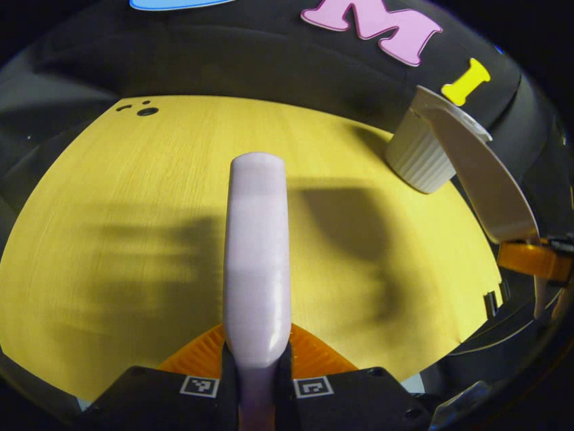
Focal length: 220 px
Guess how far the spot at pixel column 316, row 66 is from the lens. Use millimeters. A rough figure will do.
The depth is 416 mm.
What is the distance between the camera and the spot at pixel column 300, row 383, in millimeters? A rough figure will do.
Looks like 63 mm.
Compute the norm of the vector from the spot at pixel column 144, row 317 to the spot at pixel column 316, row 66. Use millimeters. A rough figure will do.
That's roughly 634 mm.
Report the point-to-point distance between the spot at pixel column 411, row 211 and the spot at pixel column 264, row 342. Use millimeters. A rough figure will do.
~385 mm
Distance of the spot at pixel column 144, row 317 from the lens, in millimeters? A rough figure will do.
The spot at pixel column 144, row 317 sits about 150 mm away.
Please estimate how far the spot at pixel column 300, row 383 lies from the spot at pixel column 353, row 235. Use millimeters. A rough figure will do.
About 243 mm, straight-line.
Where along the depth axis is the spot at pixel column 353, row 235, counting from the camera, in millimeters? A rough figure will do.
I'd say 287 mm.
